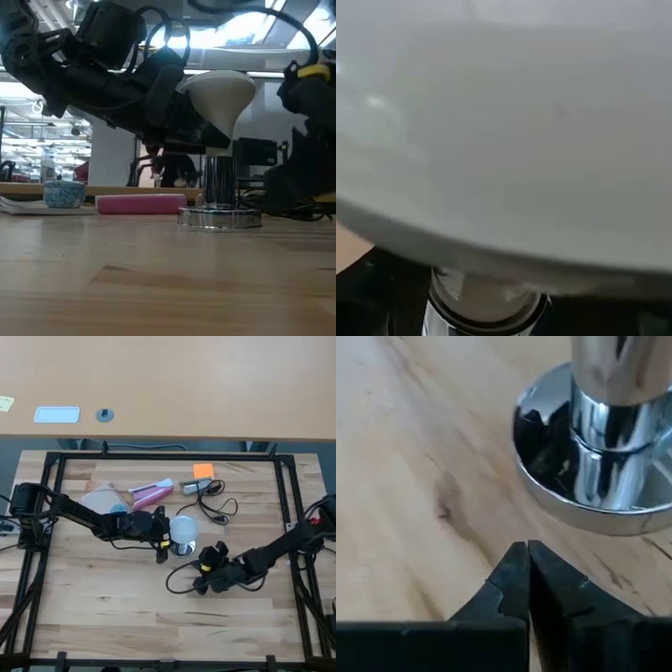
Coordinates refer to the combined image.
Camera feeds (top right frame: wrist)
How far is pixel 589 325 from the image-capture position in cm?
7.6

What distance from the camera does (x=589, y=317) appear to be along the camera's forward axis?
0.08m

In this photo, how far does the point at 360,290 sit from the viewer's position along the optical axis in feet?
0.19

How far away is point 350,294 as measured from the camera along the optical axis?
0.185 feet

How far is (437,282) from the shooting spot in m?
0.09

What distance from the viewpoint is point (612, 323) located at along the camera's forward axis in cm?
6.8

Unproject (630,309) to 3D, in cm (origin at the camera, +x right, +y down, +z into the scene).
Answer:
(2.1, 2.4, 6.4)

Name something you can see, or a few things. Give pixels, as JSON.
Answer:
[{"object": "lightbulb", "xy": [507, 112]}]

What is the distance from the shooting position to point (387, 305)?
0.06 metres

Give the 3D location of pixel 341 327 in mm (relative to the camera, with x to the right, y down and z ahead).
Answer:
(-19, 18, 38)

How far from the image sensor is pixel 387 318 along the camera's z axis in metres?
0.06
